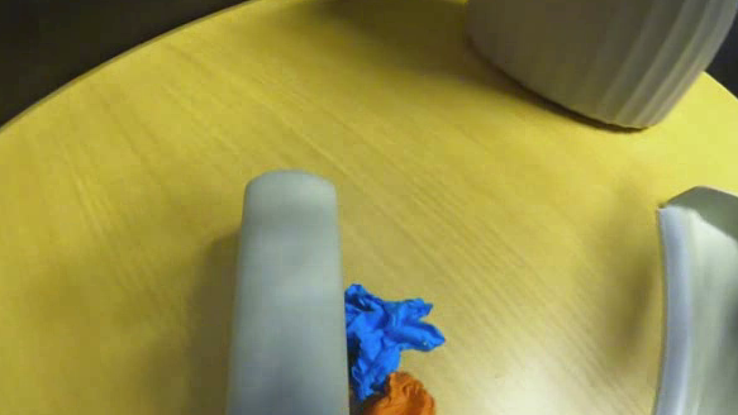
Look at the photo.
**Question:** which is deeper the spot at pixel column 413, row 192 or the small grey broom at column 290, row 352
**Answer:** The spot at pixel column 413, row 192

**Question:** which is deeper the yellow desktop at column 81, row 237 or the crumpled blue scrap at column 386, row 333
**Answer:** The yellow desktop

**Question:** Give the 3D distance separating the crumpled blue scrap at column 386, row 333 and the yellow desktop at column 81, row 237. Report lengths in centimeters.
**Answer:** ~16.3 cm

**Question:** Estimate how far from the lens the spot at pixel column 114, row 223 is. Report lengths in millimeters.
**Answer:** ~178 mm

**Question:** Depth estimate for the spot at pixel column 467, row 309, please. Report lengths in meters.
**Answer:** ~0.175 m

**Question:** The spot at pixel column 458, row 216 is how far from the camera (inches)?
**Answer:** ~7.9 in

